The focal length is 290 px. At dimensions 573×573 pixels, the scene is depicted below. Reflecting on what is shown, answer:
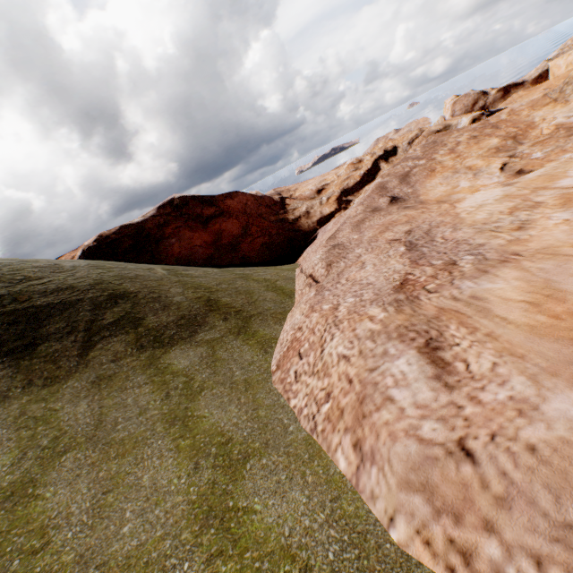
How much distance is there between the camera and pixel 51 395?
840 cm

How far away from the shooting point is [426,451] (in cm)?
390

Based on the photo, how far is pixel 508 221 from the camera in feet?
29.9

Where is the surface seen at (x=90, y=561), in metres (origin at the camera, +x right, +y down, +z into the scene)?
(-2.86, 4.02, 4.18)

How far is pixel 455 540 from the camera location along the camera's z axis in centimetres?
325

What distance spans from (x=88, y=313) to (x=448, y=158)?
79.0 feet

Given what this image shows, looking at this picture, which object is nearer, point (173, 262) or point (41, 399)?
point (41, 399)

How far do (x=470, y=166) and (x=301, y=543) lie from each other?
21.3 metres

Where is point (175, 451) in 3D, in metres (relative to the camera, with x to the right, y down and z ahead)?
(-2.36, 3.53, 6.12)

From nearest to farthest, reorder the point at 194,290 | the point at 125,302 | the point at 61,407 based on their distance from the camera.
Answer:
the point at 61,407 < the point at 125,302 < the point at 194,290

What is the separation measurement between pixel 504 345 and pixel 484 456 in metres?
2.23

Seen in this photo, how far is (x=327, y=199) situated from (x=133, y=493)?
111ft

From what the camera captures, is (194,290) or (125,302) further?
(194,290)

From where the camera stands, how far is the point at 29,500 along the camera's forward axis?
18.0 ft

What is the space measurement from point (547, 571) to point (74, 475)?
768 cm

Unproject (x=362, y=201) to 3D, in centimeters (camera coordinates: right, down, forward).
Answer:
(527, -589, 1995)

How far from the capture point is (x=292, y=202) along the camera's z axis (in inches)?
1542

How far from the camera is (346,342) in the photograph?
6.61 m

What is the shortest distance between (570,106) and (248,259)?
26.3 meters

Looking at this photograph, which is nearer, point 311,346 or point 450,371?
point 450,371

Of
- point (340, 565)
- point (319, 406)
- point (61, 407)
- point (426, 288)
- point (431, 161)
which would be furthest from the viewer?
point (431, 161)

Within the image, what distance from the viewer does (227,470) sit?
532 centimetres

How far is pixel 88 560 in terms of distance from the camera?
4219 millimetres
